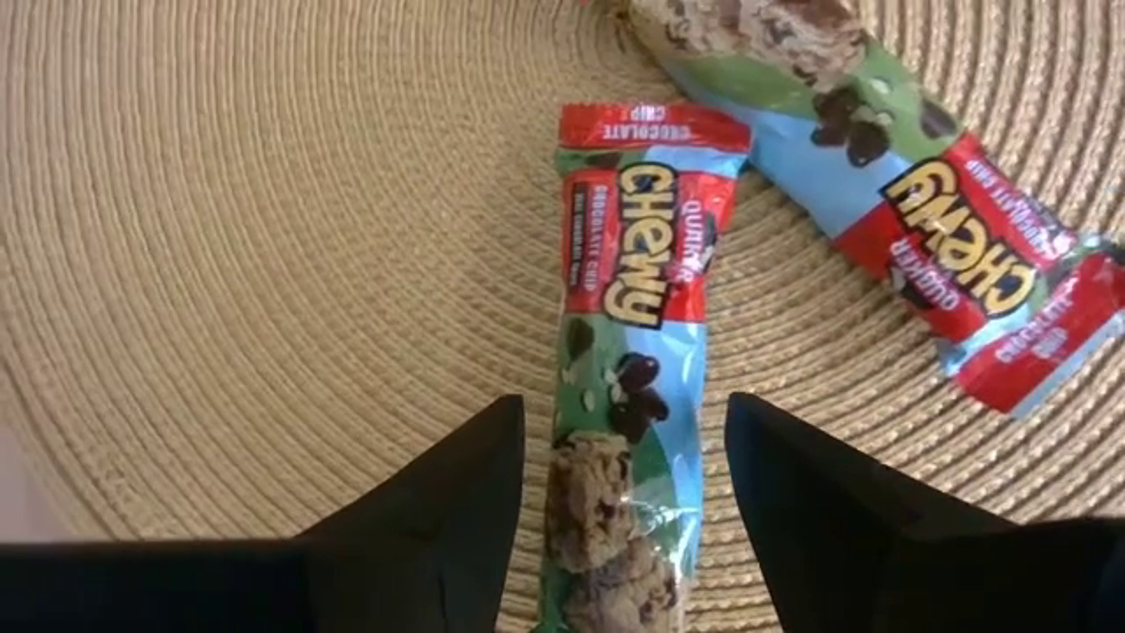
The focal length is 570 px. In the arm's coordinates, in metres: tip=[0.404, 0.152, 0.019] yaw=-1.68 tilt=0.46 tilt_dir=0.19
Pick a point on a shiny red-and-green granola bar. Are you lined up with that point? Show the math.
Shiny red-and-green granola bar: at (626, 380)
Going straight down, the gripper lands at: (626, 413)
Gap right in the picture ≈ 0.000 m
Gap up in the picture ≈ 0.006 m
Picture right, in the arm's axes = (cos(yaw), sin(yaw)) = (cos(-1.68), sin(-1.68)) = (-0.109, -0.994)
Picture up, in the arm's axes = (-sin(yaw), cos(yaw)) = (0.994, -0.109)
Move = gap right × picture right + gap up × picture up = 0.000 × (-0.109, -0.994) + 0.006 × (0.994, -0.109) = (0.006, -0.001) m
Goal = tip + move = (0.404, 0.152) + (0.006, -0.001) = (0.410, 0.151) m
Length of the move = √(0.006² + (-0.001)²) = 0.006 m
Lined up (within 0.02 m)? 0.006 < 0.02, so yes
